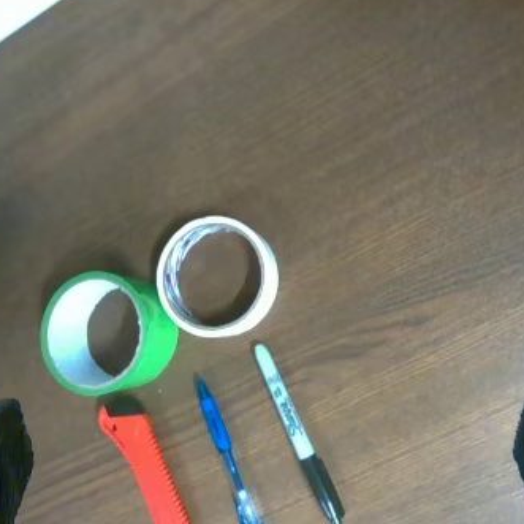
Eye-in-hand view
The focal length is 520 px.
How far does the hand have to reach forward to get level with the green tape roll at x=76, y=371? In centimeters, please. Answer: 23.8
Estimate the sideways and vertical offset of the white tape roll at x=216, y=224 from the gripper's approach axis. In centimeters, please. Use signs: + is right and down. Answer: [-4.9, 8.3]
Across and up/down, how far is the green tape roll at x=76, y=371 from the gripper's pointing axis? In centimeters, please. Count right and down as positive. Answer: [-15.3, 18.2]
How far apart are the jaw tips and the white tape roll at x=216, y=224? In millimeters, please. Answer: 306
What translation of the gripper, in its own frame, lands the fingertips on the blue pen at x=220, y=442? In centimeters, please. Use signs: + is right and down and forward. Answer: [-4.3, 22.2, 20.8]
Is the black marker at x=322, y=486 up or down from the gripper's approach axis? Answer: down
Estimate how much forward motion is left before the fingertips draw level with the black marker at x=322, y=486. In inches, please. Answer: 7.2
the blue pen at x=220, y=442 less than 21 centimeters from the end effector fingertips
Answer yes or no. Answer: no
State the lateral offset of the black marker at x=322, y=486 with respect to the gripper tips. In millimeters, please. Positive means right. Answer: 30
